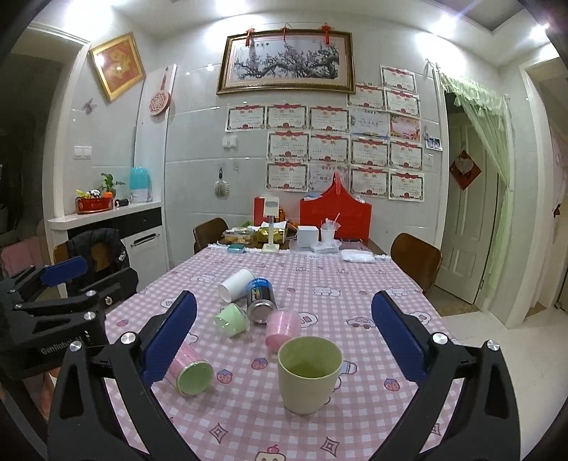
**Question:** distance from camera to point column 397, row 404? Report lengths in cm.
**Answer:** 22.1 centimeters

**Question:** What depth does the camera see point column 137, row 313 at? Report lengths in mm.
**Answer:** 417 millimeters

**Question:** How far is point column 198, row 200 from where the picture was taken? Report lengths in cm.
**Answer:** 150.7 centimeters

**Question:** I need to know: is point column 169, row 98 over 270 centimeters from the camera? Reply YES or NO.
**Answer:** NO

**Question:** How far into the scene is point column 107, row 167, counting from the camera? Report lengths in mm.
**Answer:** 1180 millimeters

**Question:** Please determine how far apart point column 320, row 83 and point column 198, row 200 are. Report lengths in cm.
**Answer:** 119.1 centimeters

